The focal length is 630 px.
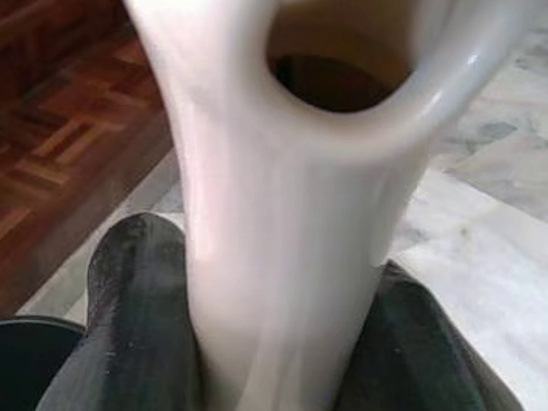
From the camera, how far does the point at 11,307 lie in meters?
0.85

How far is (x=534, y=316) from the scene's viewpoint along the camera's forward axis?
1087mm

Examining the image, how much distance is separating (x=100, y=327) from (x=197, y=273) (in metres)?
0.02

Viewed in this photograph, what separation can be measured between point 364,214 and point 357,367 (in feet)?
0.06

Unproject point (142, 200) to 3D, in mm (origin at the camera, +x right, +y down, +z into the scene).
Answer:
(-248, -9, 1149)

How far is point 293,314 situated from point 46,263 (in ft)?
2.97

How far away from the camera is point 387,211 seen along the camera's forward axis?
2.61 inches

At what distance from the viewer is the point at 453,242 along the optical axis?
1.22 metres

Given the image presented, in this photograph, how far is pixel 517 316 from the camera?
1.08m

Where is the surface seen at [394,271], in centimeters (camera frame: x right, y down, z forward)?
(1.7, 1.0, 9.1)

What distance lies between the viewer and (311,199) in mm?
59

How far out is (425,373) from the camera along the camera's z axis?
62 millimetres

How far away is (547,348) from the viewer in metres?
1.03

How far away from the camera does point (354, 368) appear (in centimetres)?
7.2

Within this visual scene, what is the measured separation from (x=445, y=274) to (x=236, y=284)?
1129mm

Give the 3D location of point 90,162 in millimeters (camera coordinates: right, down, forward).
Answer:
(-307, -72, 1015)
